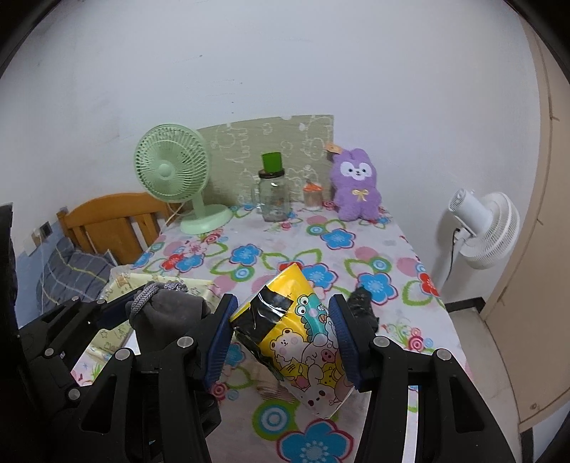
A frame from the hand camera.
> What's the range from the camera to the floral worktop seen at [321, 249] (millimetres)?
474
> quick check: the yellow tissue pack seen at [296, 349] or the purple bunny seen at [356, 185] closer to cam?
yellow tissue pack
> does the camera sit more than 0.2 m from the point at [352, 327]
Nope
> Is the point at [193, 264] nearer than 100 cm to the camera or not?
Yep
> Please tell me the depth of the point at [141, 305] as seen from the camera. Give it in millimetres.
115
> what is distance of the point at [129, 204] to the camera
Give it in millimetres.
716
